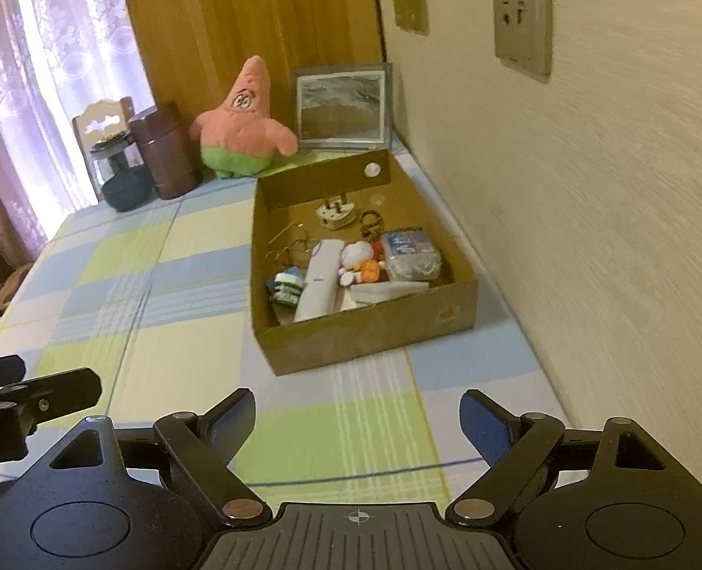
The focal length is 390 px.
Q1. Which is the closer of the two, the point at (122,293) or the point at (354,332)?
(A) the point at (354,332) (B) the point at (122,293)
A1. A

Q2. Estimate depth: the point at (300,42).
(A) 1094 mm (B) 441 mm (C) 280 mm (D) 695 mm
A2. D

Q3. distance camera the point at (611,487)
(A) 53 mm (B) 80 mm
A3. A

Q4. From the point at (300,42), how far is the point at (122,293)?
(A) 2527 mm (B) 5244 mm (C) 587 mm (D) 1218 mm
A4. C

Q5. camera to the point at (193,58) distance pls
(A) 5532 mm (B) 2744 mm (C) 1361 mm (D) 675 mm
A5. D

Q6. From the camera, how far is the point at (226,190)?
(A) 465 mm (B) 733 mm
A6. B

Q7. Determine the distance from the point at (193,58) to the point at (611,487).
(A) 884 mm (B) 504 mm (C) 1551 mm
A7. A

